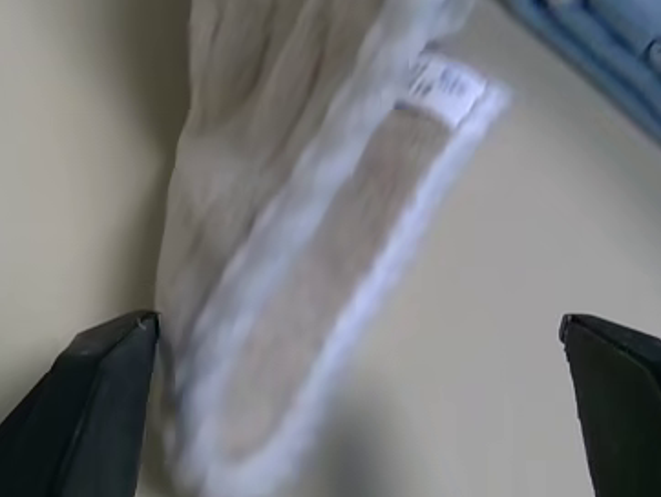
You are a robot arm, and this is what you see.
In this image, the depth of the spot at pixel (479, 187) is roughly 26.1 cm.
Between the spot at pixel (479, 187) and the spot at pixel (565, 99), the distance is 12.0 cm.
Compared with the spot at pixel (283, 441), the spot at pixel (601, 293) is farther from the lens by 11.0 cm.
